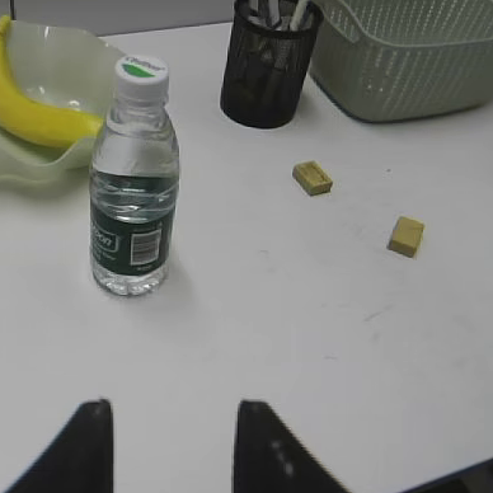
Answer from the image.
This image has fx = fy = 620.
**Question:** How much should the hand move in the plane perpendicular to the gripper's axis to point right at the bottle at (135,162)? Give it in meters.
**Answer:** You'd go 0.019 meters left and 0.006 meters up.

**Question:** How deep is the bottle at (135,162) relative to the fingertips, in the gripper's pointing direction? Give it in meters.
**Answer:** 0.276 meters in the pointing direction.

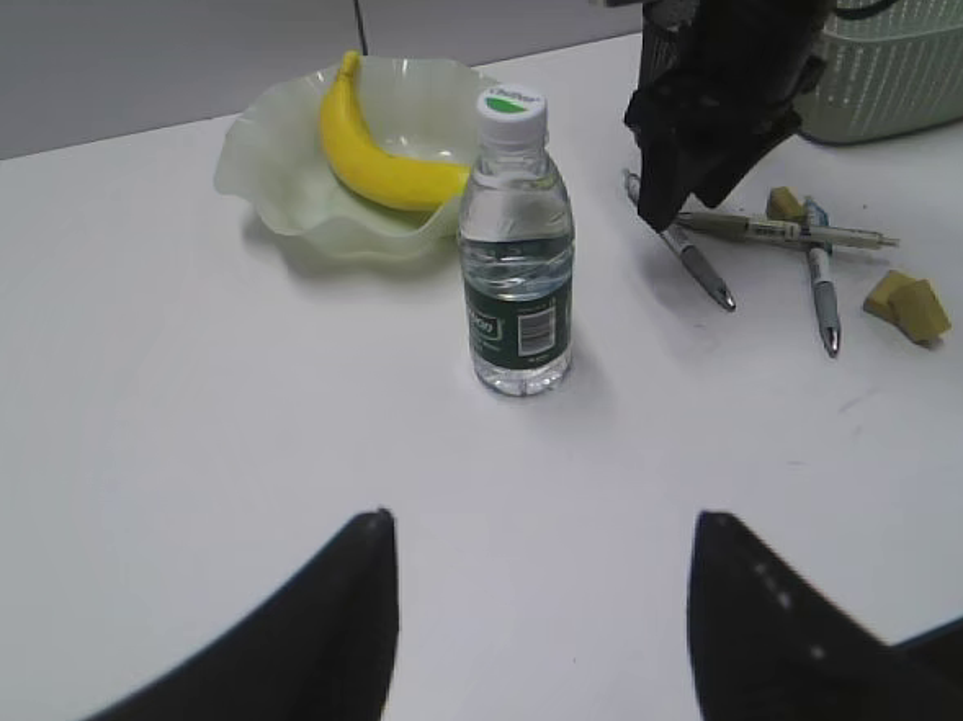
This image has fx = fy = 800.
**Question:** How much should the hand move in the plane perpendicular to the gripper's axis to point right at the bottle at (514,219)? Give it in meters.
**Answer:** You'd go 0.009 meters left and 0.001 meters up.

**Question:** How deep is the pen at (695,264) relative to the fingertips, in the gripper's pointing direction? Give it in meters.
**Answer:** 0.399 meters in the pointing direction.

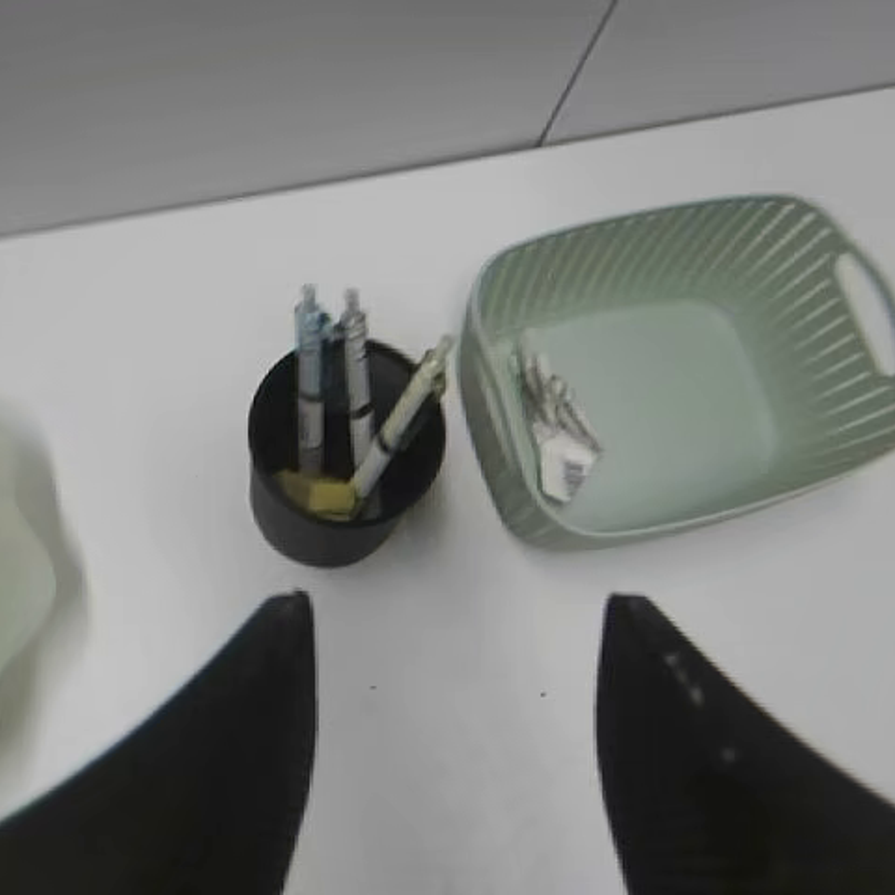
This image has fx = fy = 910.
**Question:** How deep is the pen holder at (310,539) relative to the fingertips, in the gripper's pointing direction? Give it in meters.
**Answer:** 0.250 meters in the pointing direction.

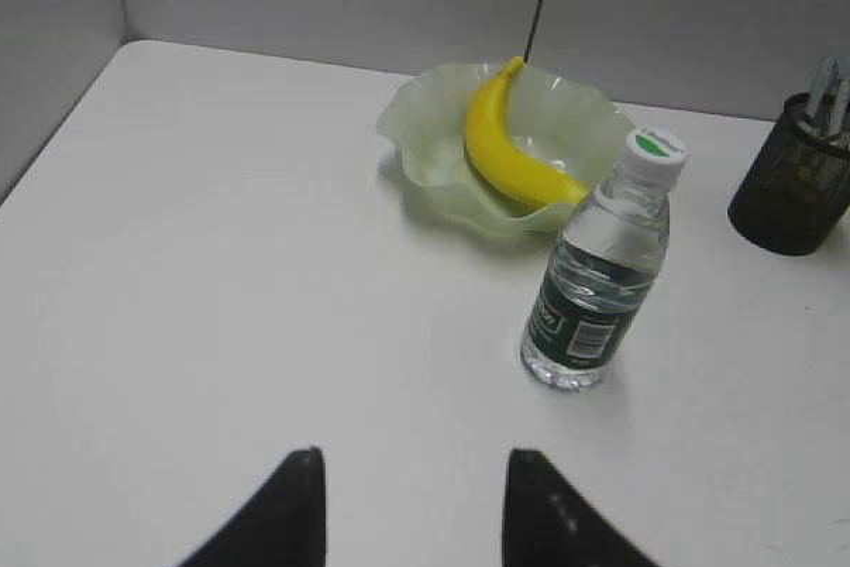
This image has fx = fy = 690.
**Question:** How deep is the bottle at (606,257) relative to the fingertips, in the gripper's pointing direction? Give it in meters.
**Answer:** 0.257 meters in the pointing direction.

